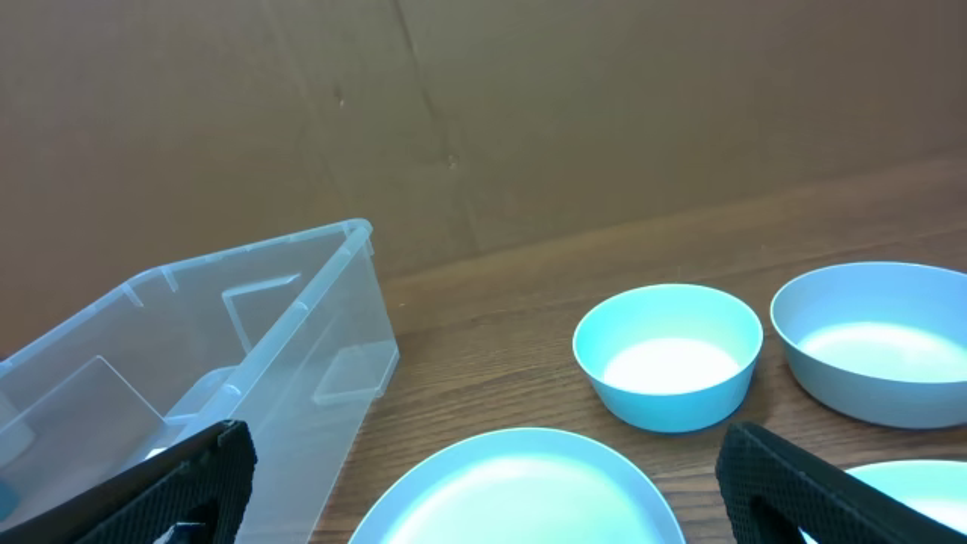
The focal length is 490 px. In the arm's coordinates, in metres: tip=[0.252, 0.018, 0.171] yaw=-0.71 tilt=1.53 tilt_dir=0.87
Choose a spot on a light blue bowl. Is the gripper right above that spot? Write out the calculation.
Light blue bowl: at (670, 337)
Spot straight below the gripper: below the image
Gap right in the image ≈ 0.104 m
Gap up in the image ≈ 0.252 m
Image right, in the arm's axes = (cos(yaw), sin(yaw)) = (cos(-0.71), sin(-0.71)) = (0.758, -0.652)
Image up, in the arm's axes = (-sin(yaw), cos(yaw)) = (0.652, 0.758)
Move = gap right × image right + gap up × image up = 0.104 × (0.758, -0.652) + 0.252 × (0.652, 0.758) = (0.243, 0.123) m
New position = tip + move = (0.252, 0.018) + (0.243, 0.123) = (0.495, 0.141) m
Distance to move = √(0.243² + 0.123²) = 0.272 m
Lined up (within 0.02 m)? 0.272 ≥ 0.02, so no
